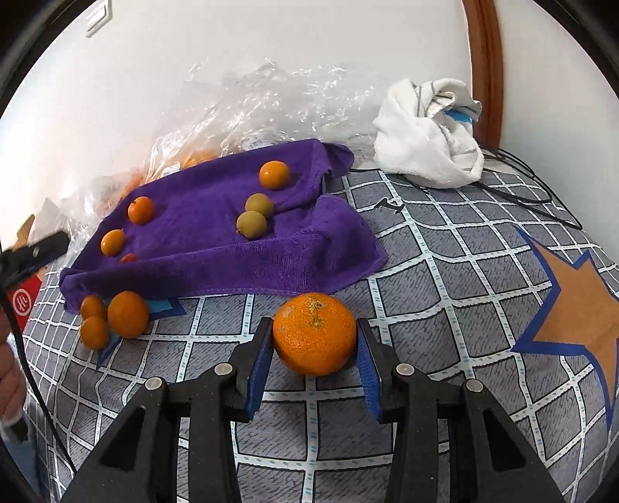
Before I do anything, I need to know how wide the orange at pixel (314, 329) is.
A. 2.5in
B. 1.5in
B
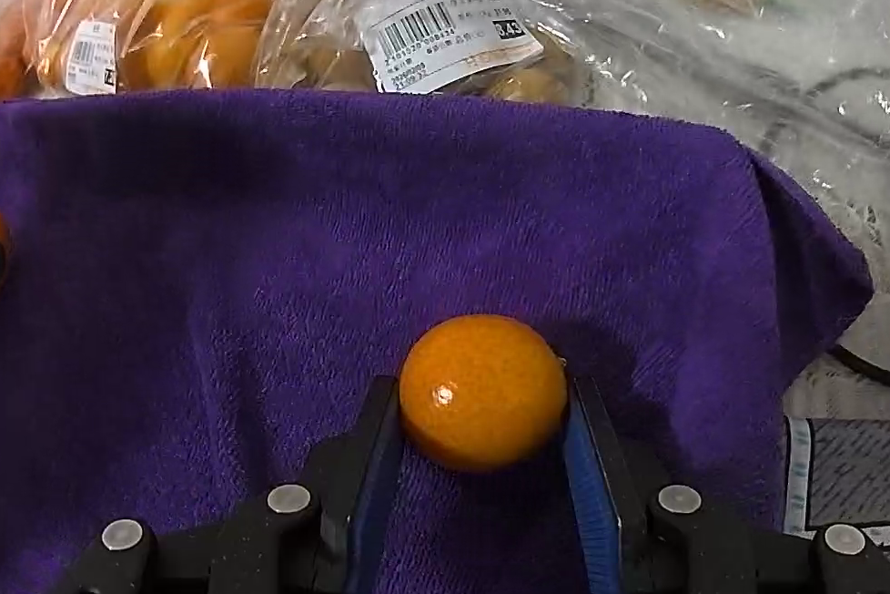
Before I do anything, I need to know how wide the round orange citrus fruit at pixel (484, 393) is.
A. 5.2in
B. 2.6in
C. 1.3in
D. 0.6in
C
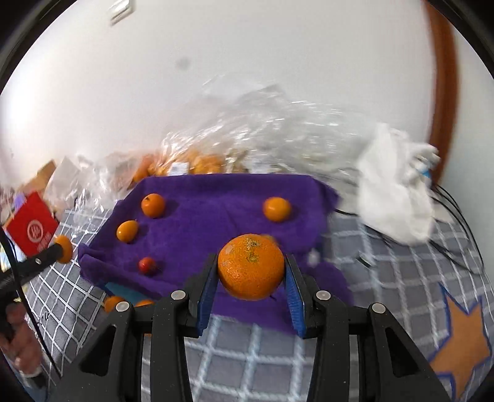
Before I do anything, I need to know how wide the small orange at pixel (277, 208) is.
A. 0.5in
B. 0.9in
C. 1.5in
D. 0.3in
C
